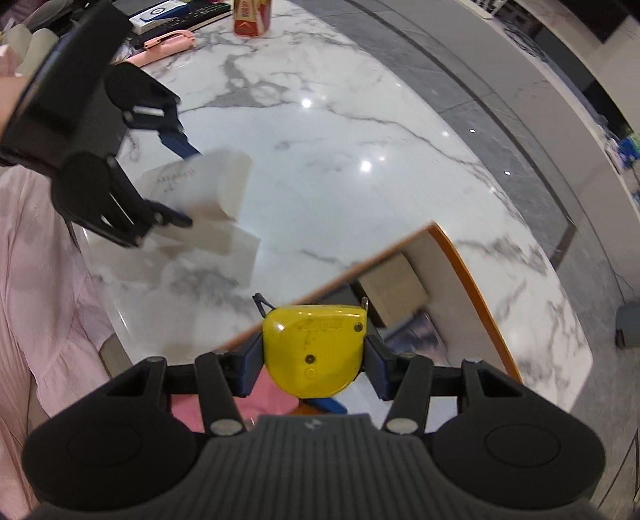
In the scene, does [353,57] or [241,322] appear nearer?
[241,322]

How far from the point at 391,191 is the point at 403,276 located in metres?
0.136

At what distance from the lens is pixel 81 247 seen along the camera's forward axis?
0.976 ft

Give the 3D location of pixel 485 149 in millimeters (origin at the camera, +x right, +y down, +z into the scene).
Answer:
(676, -467, 1003)

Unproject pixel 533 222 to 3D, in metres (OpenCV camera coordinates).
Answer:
(0.850, -0.169, 0.947)

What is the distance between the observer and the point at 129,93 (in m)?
0.156

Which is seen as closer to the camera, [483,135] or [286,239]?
[286,239]

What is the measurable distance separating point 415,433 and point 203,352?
11.16 inches

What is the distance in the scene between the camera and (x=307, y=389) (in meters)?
0.116

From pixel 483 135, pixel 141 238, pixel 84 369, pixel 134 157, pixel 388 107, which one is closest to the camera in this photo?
pixel 141 238

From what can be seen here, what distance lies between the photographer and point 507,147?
1.039m

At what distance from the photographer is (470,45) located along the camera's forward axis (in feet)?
3.544

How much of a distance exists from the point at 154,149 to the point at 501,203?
0.531 m

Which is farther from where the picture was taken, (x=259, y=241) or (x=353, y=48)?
(x=353, y=48)

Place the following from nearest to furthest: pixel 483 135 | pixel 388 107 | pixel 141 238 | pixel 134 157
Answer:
pixel 141 238 → pixel 134 157 → pixel 388 107 → pixel 483 135

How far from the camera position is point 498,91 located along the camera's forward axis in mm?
1137

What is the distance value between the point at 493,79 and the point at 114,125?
166.1 cm

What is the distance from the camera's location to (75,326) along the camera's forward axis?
27.6cm

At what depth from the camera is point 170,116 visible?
7.84 inches

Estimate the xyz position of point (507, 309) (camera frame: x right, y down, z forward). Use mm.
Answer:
(273, 62, 364)

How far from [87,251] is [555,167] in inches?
68.66

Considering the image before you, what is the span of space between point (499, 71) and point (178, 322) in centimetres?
166.8

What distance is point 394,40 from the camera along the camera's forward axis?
1.146 metres
